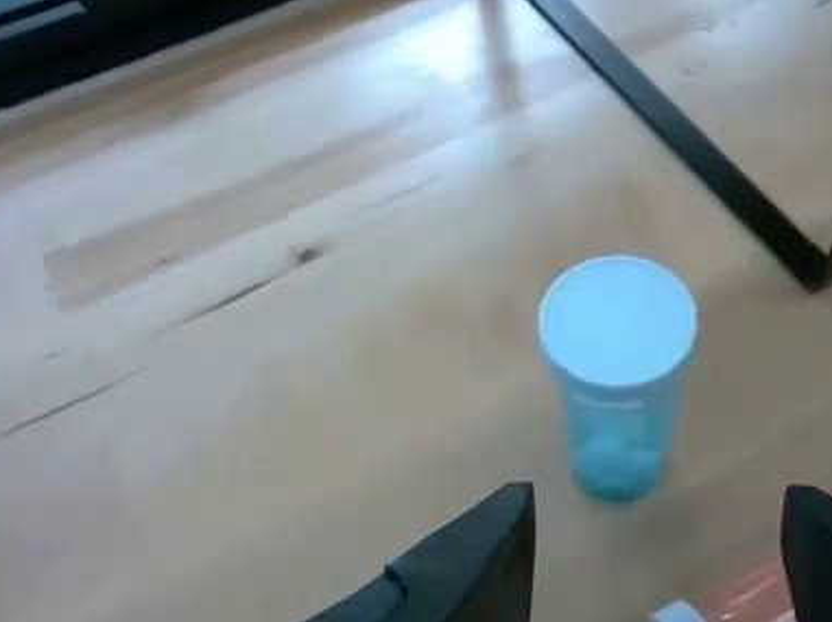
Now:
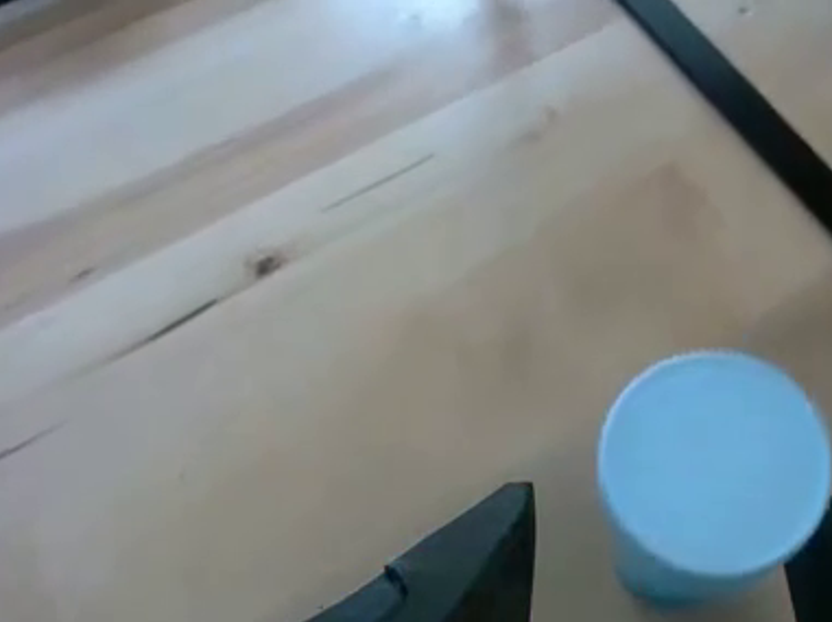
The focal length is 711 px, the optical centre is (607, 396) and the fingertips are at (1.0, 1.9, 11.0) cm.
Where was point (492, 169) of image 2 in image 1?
[488, 184]
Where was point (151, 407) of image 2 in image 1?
[211, 358]
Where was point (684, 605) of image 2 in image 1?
[626, 503]
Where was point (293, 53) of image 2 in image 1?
[336, 101]
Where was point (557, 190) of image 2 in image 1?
[538, 200]
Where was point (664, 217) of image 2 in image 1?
[621, 219]
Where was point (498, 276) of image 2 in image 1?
[488, 262]
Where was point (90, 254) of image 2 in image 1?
[168, 246]
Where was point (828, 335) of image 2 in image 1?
[748, 307]
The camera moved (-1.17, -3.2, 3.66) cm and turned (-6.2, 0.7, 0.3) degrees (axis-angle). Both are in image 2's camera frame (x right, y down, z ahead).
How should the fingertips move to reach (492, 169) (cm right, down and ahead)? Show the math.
Same point in image 1: (488, 184)
Lens distortion: small
Corrected for the turn = (488, 184) rotated by (6.2, -0.7, -0.3) degrees = (473, 97)
Parallax in y = 97 − 169 = -72 px
Pixels from centre = 97 − 396 = -299 px
Depth = (focal length × move down − pixels from centre × move ahead) ÷ parallax = (711 × (-3.2) − (-299) × 3.66) ÷ (-72) = (-2275.2 − (-1094.34)) ÷ (-72) = -1180.86 ÷ (-72) = 16.4 cm
Right of the camera = (x − centre x) × depth ÷ focal length = (492 − 607) × 16.4 ÷ 711 = -2.7 cm
Down from the camera = (y − centre y) × depth ÷ focal length = (169 − 396) × 16.4 ÷ 711 = -5.2 cm
Offset = (right, down, depth) − fingertips = (-2.7, -5.2, 16.4) − (1.0, 1.9, 11.0) = (-3.7, -7.1, 5.4) cm
Between the fingers? no
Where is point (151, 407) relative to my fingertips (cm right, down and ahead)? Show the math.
Same point in image 1: (211, 358)
Lens distortion: small
Corrected for the turn = (211, 358) rotated by (6.2, -0.7, -0.3) degrees = (194, 282)
Parallax in y = 282 − 407 = -125 px
Pixels from centre = 282 − 396 = -114 px
Depth = (focal length × move down − pixels from centre × move ahead) ÷ parallax = (711 × (-3.2) − (-114) × 3.66) ÷ (-125) = (-2275.2 − (-417.24)) ÷ (-125) = -1857.96 ÷ (-125) = 14.9 cm
Right of the camera = (x − centre x) × depth ÷ focal length = (151 − 607) × 14.9 ÷ 711 = -9.6 cm
Down from the camera = (y − centre y) × depth ÷ focal length = (407 − 396) × 14.9 ÷ 711 = 0.2 cm
Offset = (right, down, depth) − fingertips = (-9.6, 0.2, 14.9) − (1.0, 1.9, 11.0) = (-10.6, -1.7, 3.9) cm
Between the fingers? no
